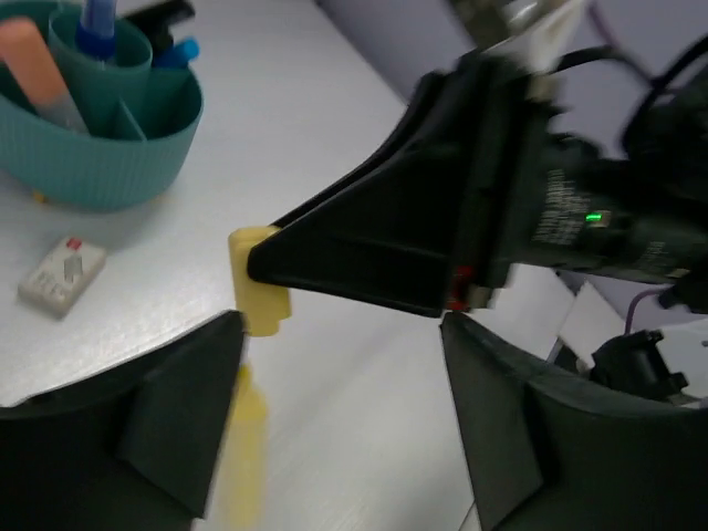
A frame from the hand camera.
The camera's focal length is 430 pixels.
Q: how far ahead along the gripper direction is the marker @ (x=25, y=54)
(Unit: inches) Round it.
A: approx. 7 inches
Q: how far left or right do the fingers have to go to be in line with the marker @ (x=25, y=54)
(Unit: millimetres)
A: left by 181 millimetres
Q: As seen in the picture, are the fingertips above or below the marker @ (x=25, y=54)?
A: below
